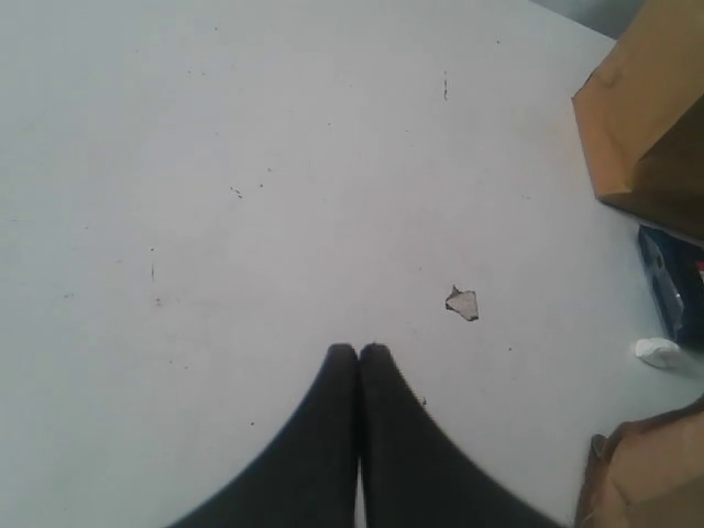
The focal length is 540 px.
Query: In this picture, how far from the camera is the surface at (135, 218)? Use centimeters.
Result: approx. 26.2 centimeters
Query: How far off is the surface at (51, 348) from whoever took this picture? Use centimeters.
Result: approx. 21.0 centimeters
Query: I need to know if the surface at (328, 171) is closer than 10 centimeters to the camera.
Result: no
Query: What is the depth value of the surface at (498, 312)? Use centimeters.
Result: approx. 30.8 centimeters
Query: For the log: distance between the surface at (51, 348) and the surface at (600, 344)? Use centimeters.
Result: approx. 28.5 centimeters
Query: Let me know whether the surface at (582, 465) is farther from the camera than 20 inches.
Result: no
